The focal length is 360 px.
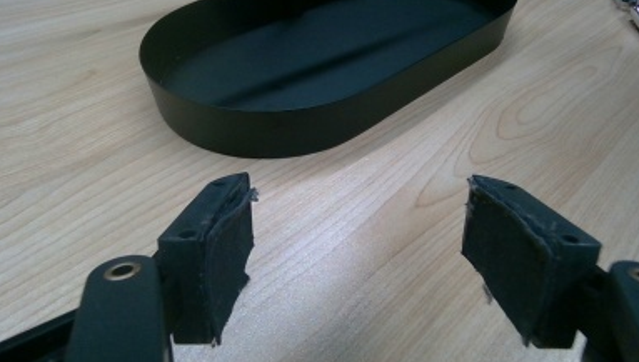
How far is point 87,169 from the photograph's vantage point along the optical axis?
0.183 meters

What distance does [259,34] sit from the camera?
0.920 ft

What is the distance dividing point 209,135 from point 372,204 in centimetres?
8.9

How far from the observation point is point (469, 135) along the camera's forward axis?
0.203 metres

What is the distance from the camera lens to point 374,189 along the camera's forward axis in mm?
176

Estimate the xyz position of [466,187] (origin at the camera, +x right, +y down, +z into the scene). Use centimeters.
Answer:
(7.2, 0.3, 17.7)

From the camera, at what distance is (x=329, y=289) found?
0.461 feet

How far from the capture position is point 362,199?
171 mm

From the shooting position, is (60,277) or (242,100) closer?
(60,277)

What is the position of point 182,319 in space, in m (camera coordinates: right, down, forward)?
(-0.028, 0.028, 0.074)

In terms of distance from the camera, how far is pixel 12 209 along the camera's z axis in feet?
0.542

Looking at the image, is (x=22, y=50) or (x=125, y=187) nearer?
(x=125, y=187)

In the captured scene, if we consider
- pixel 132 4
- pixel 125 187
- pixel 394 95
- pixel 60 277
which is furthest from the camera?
pixel 132 4

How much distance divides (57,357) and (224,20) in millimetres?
259

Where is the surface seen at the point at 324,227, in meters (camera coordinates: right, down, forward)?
(0.002, 0.021, 0.160)

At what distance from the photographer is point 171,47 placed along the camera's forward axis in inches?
9.42

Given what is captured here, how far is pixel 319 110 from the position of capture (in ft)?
0.575

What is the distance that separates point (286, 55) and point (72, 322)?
23.0cm

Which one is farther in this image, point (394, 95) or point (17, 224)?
point (394, 95)

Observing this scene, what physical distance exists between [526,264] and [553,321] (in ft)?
0.037

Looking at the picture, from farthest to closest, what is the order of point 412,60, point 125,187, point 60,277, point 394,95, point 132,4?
point 132,4 > point 412,60 > point 394,95 > point 125,187 > point 60,277

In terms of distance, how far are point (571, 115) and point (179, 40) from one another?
10.11 inches

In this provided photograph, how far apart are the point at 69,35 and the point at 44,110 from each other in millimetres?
101
